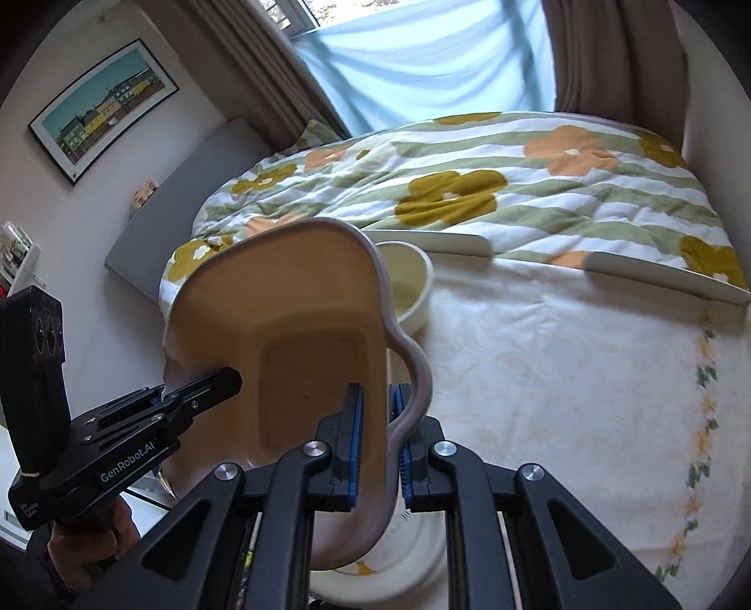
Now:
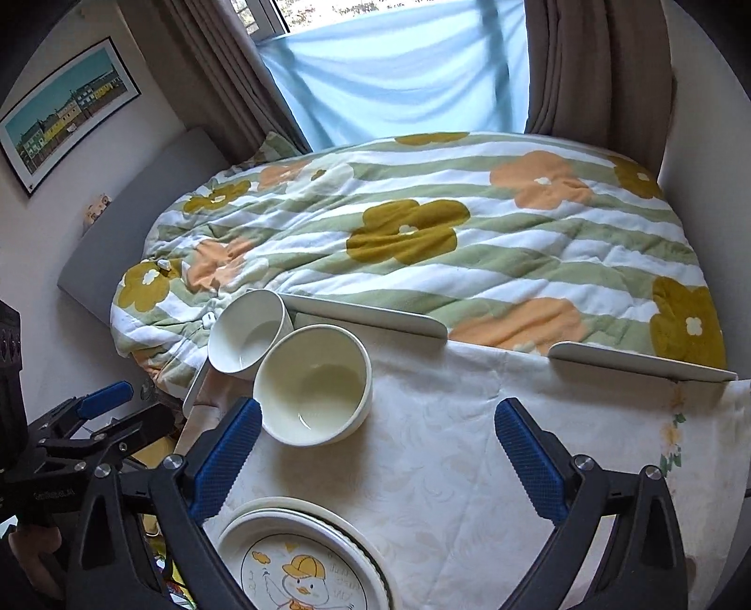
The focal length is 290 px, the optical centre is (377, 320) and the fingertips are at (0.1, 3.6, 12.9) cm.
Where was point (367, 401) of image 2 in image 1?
[423, 304]
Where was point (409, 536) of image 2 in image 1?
[469, 433]
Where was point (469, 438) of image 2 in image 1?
[520, 337]
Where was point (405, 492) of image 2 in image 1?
[463, 389]
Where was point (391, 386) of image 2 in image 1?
[446, 297]
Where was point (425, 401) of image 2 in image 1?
[478, 308]
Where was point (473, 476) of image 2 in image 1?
[526, 371]
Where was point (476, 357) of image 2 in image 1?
[520, 270]
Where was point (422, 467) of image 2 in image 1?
[478, 364]
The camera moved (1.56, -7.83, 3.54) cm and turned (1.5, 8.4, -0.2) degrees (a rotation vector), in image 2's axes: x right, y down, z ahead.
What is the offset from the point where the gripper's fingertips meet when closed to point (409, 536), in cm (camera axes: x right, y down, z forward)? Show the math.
In image 1: (469, 433)
Lens distortion: too large to triangulate
Depth by eye ~ 18.9 cm
Right of the camera ~ 2.7 cm
Down from the camera ~ 17.9 cm
From the fingertips = (right, down, depth) - fingertips = (2.7, 17.9, 18.9) - (0.1, 3.6, 12.9) = (2.6, 14.3, 6.0) cm
Would closing now pinch that exact spot? no
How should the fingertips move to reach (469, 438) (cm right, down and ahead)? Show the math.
In image 1: (520, 337)
Lens distortion: too large to triangulate
Depth by eye ~ 22.4 cm
Right of the camera ~ 7.9 cm
Down from the camera ~ 10.1 cm
From the fingertips = (right, down, depth) - fingertips = (7.9, 10.1, 22.4) - (0.1, 3.6, 12.9) = (7.8, 6.5, 9.5) cm
Would closing now pinch that exact spot? no
